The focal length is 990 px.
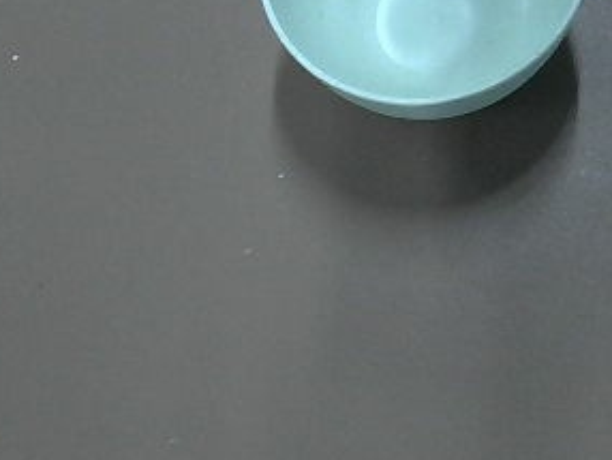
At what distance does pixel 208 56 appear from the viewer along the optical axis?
18.63 inches

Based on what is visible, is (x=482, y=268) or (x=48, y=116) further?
(x=48, y=116)

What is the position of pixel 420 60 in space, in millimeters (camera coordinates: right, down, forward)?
(50, -74, 439)

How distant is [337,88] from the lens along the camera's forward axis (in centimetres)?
39.4

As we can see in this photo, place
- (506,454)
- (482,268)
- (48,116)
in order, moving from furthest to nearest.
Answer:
(48,116), (482,268), (506,454)

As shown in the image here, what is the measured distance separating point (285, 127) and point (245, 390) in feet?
0.39

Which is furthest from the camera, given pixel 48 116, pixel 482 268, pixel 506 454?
pixel 48 116

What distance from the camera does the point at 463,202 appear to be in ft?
1.39

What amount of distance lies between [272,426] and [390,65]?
0.16 m

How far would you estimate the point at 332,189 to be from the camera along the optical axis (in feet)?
1.44

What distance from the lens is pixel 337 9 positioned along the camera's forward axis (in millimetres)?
441

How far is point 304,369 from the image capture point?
416mm

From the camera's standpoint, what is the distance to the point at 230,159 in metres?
0.45

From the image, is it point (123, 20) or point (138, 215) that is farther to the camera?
point (123, 20)

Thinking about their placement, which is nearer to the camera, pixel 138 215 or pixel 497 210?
pixel 497 210

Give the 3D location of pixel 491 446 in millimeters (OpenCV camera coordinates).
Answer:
(74, 87, 388)

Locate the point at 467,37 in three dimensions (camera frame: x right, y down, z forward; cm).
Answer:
(7.1, -8.5, 43.8)

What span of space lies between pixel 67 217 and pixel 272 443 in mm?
141

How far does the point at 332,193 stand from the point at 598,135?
118 mm

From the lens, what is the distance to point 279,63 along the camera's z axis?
464 millimetres

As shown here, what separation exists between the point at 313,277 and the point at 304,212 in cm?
3.0

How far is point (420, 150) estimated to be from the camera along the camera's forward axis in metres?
0.43

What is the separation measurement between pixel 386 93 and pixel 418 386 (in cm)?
12.5
